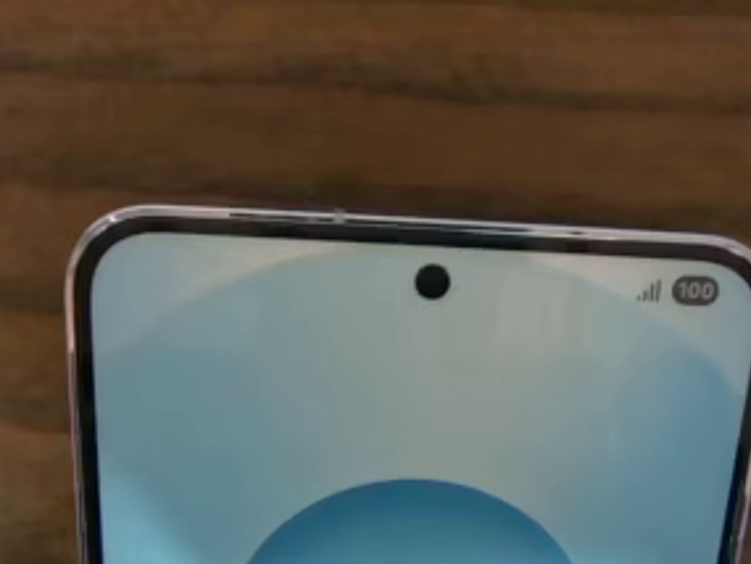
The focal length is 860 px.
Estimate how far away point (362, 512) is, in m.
0.090
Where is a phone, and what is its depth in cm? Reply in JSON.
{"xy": [417, 409], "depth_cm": 8.7}
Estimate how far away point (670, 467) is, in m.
0.091
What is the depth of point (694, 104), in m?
0.088
